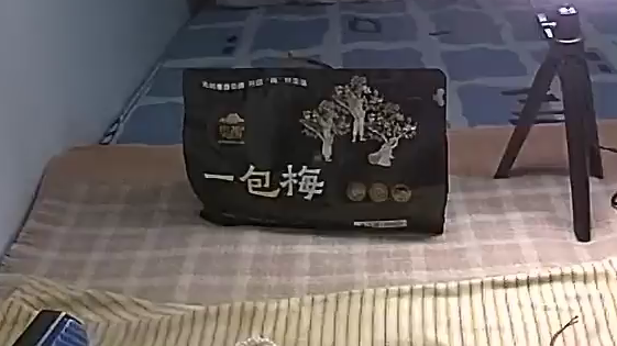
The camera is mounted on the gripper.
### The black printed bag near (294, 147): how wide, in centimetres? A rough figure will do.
14

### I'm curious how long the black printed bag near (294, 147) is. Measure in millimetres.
238

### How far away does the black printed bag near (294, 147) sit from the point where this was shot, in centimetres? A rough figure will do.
60

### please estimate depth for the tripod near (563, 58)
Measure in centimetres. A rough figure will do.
58

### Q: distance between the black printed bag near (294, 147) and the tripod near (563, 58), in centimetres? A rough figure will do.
25

